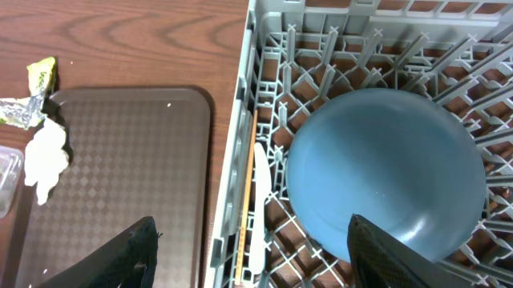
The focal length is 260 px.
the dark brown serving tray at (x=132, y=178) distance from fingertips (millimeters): 360
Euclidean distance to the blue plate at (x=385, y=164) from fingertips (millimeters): 188
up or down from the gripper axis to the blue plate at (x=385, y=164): down
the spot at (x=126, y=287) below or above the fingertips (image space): below
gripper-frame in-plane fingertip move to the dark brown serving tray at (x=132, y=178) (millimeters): left: 189, then down: 146
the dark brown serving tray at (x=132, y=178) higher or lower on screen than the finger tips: higher
